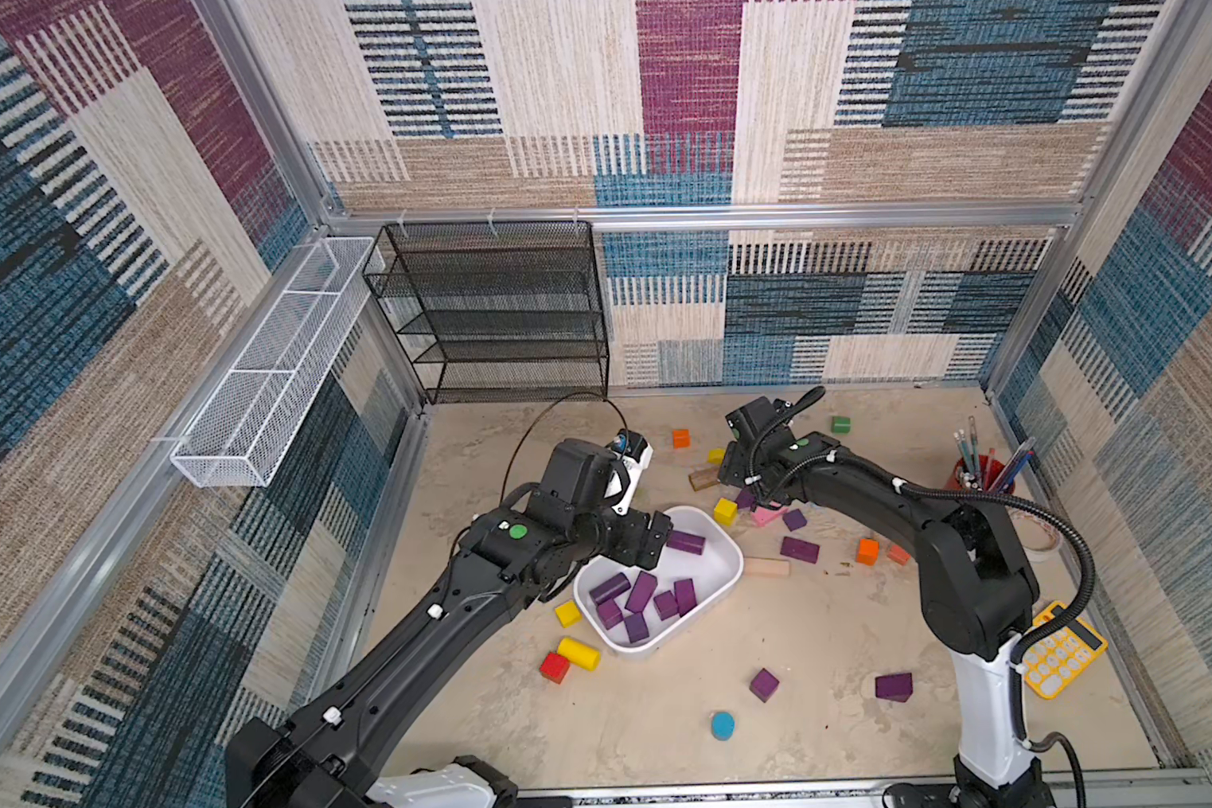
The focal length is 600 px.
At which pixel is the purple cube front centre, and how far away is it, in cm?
(764, 685), 84.5 cm
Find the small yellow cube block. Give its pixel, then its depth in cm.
(567, 616), 91.3 cm
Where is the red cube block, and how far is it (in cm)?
(555, 666), 87.1 cm
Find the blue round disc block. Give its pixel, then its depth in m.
(722, 724), 0.805 m
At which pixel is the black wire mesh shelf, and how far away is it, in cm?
(457, 293), 108.0 cm
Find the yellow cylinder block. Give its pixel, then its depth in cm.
(588, 657), 87.2 cm
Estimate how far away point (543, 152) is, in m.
0.884
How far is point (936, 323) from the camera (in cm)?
116.3
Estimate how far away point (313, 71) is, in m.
0.796
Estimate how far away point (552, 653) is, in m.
0.880
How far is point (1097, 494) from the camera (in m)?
0.976
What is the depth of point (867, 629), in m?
0.913
